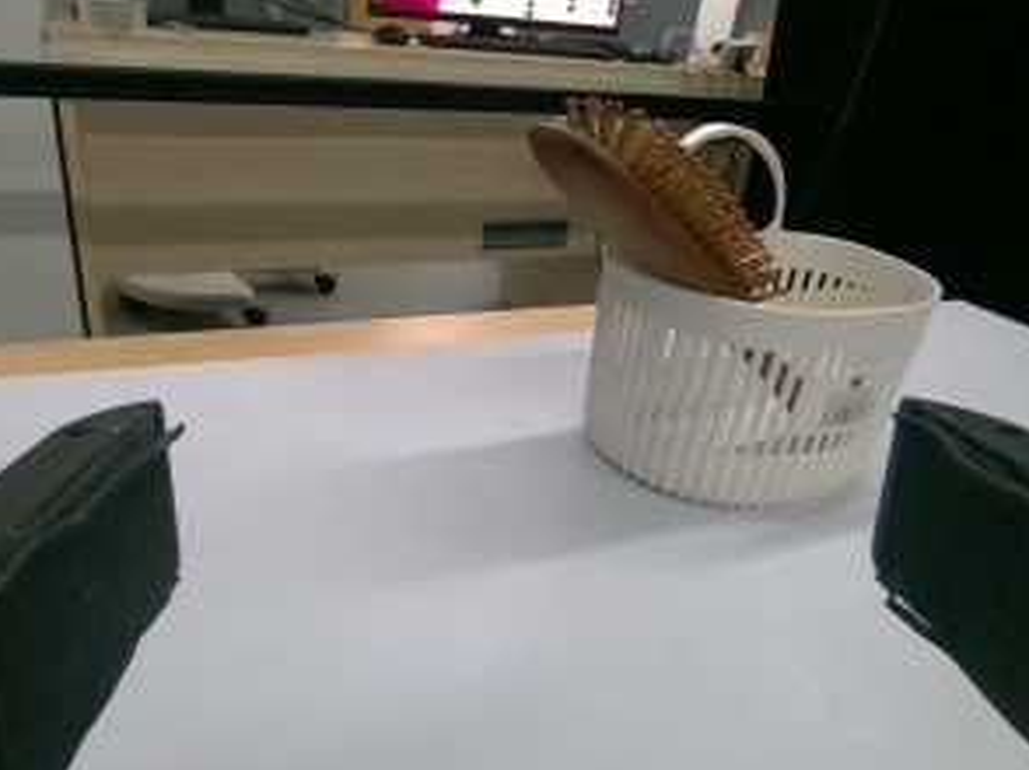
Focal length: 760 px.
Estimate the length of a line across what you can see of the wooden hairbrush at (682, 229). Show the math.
Physical size ≈ 10.8 cm
Opposite edges: (567, 114), (752, 299)
Size in pixels = √((752 - 567)² + (299 - 114)²) = 262 px
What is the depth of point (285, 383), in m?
0.430
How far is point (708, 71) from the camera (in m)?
1.658
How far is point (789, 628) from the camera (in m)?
0.284
